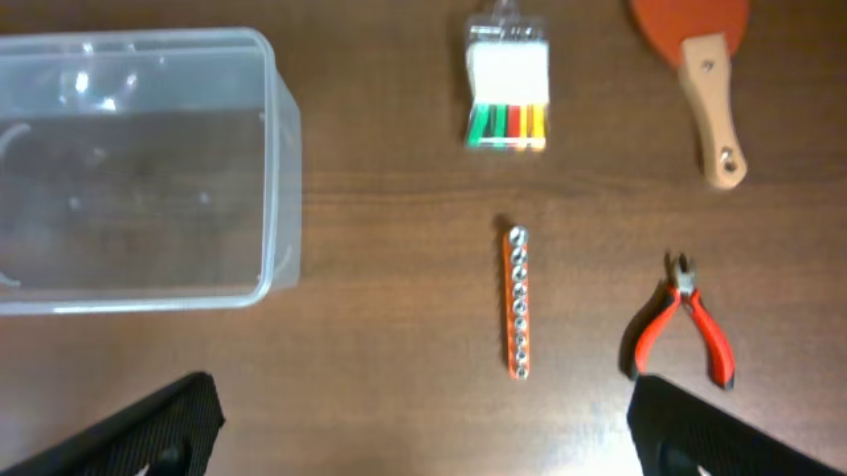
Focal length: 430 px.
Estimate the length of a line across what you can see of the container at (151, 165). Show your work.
True span ≈ 18.8 cm
Opposite edges: (146, 32), (152, 309)
Span in the image = sqrt((152 - 146)^2 + (309 - 32)^2) = 277 px
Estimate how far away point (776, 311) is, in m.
0.35
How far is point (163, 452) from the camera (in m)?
0.08
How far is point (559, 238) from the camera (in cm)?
36.4
